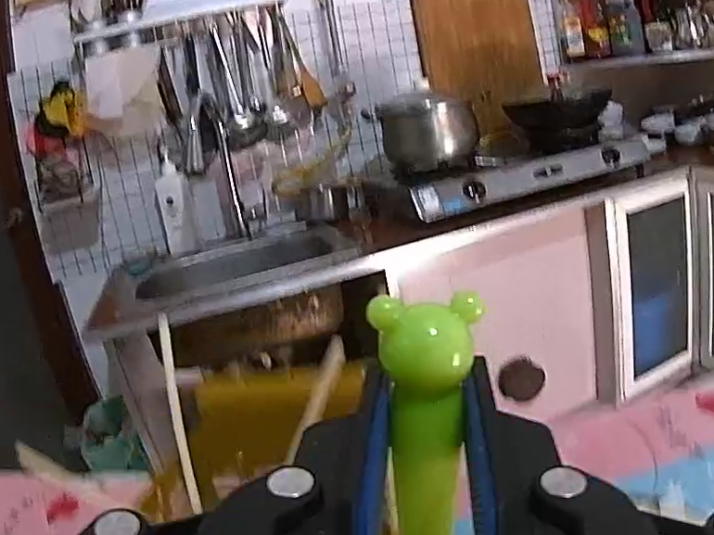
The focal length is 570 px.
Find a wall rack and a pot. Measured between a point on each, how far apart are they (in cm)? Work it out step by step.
Wall rack: pixel (212, 1), depth ≈ 139.8 cm
Pot: pixel (425, 132), depth ≈ 134.8 cm
Offset in the image plane ≈ 69.5 cm
Depth offset = 139.8 - 134.8 = 5.0 cm
Distance = √(offset in the image plane² + depth offset²) = √(69.5² + 5.0²) = 69.7 cm
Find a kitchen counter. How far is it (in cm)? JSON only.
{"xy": [513, 210], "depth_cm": 128.1}
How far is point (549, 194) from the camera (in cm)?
136.0
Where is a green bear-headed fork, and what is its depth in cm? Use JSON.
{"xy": [425, 497], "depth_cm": 10.8}
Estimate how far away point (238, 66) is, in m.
1.454
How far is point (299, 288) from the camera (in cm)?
106.5
